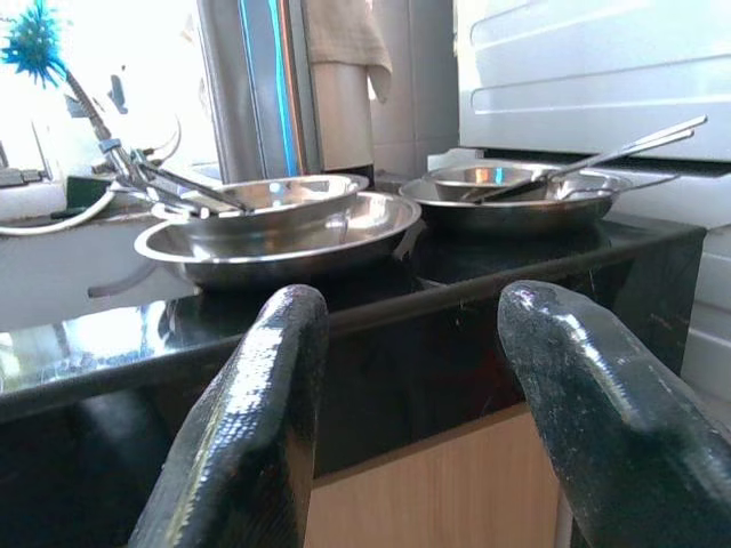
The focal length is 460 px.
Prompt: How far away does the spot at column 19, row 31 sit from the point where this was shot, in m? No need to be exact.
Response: Maybe 0.46 meters.

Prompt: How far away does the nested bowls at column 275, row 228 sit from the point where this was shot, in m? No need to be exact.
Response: Maybe 0.28 meters.

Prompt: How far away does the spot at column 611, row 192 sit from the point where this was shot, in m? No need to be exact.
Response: Maybe 0.33 meters.

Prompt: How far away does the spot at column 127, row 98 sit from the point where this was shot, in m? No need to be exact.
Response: Maybe 0.69 meters.

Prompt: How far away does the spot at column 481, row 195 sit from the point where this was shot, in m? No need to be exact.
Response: Maybe 0.34 meters.

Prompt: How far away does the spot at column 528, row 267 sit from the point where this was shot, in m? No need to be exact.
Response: Maybe 0.30 meters.

